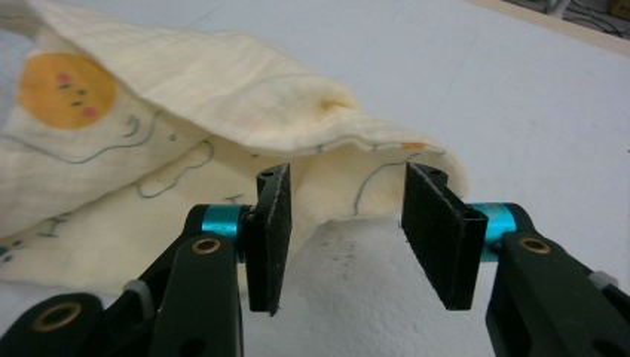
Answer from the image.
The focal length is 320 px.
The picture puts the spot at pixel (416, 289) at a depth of 15.2 cm.
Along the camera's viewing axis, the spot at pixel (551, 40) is 28.4 cm out.
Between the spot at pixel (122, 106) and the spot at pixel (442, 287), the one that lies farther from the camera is the spot at pixel (122, 106).
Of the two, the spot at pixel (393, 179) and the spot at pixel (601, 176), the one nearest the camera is the spot at pixel (393, 179).
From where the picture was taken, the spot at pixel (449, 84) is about 24.0 cm away.
